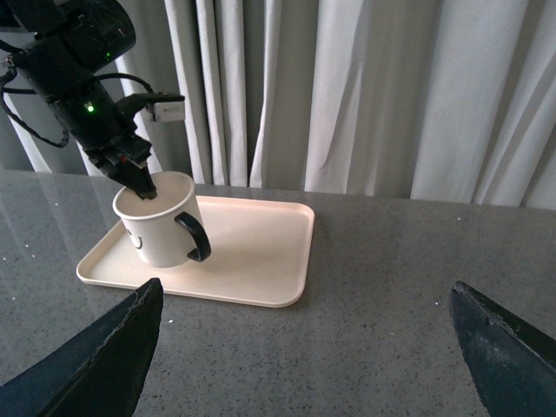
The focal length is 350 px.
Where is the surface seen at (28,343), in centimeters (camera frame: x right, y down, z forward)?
(-27.2, 14.3, 37.3)

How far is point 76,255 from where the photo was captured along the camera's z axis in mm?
499

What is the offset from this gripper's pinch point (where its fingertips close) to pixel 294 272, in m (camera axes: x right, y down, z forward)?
(0.013, 0.057, 0.361)

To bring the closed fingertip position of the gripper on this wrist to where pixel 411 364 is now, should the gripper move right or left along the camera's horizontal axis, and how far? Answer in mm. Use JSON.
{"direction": "right", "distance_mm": 126}

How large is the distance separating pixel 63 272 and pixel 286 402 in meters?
0.350

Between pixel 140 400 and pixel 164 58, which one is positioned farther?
pixel 164 58

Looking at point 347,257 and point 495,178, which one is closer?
point 347,257

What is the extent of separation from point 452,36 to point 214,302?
0.465 metres

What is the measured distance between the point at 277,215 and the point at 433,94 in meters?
0.301

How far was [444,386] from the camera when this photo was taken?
0.326 m

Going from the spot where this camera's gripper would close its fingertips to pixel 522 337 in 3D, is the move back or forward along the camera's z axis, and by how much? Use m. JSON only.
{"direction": "back", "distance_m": 0.026}

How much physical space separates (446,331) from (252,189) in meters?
0.404

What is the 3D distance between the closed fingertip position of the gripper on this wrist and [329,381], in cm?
27.5

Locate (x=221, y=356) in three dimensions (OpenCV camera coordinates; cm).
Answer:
(-5.8, 14.9, 35.7)

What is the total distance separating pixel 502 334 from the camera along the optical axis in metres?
0.078

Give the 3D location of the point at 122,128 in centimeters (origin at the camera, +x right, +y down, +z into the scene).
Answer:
(-16.1, -8.7, 35.6)

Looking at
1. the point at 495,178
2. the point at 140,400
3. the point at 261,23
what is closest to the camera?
the point at 140,400

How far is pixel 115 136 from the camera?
13.83 inches

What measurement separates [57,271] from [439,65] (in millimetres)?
605

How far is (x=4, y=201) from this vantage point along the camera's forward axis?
2.096 ft

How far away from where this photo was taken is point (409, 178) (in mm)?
615

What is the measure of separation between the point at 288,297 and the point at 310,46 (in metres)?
0.369

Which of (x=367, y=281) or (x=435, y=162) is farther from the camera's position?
(x=435, y=162)

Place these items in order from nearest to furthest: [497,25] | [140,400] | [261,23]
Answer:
[140,400] → [497,25] → [261,23]

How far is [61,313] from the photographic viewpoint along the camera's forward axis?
0.408 meters

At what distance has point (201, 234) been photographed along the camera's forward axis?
1.328 feet

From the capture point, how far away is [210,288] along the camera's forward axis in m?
0.436
